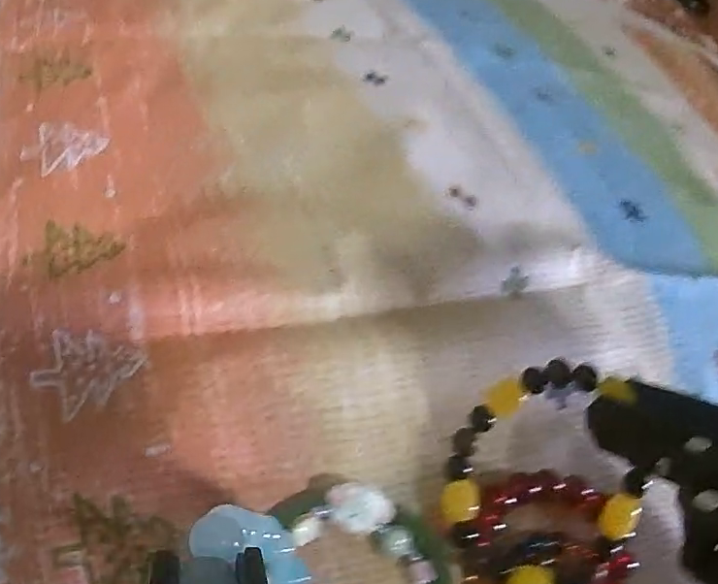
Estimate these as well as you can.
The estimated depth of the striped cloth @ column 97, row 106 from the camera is 28.7cm.
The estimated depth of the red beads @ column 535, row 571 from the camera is 17.8cm.
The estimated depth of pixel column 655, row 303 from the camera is 30.0cm.
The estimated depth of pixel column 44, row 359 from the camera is 19.1cm.
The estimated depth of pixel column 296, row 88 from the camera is 33.6cm.
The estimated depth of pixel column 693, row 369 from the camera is 28.8cm.
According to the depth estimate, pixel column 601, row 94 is 47.4cm from the camera.
